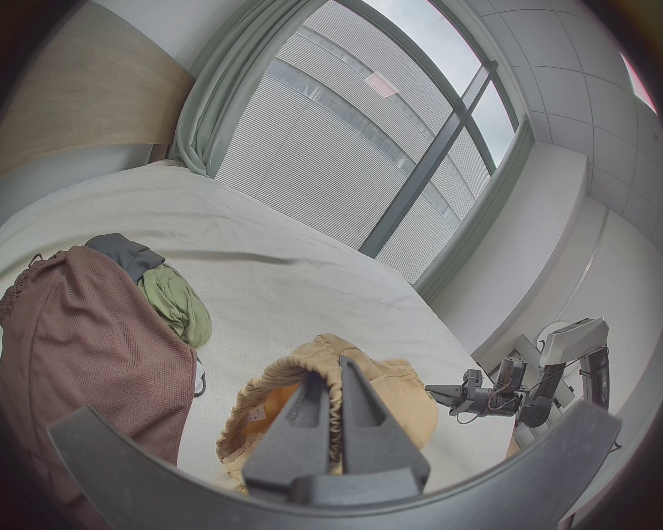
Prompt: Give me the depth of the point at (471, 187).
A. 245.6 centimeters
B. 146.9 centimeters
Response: B.

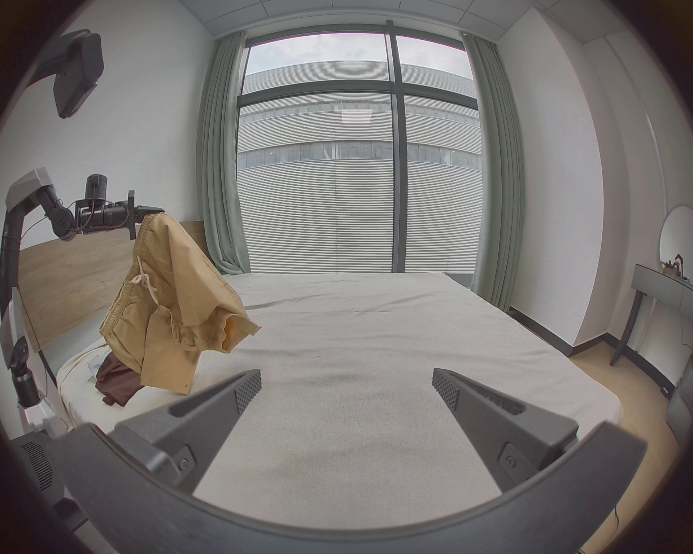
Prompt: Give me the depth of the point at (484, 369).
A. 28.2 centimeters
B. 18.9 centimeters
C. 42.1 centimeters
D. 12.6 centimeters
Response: C.

